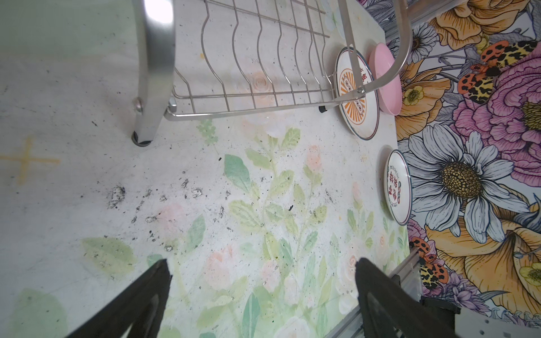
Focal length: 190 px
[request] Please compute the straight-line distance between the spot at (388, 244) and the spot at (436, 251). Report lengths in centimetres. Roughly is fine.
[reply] It's about 26 cm.
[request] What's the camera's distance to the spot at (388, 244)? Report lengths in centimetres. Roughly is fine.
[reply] Maybe 51 cm.
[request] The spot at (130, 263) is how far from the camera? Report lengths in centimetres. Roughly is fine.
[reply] The spot at (130, 263) sits about 17 cm away.
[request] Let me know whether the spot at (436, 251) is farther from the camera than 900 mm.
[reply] No.
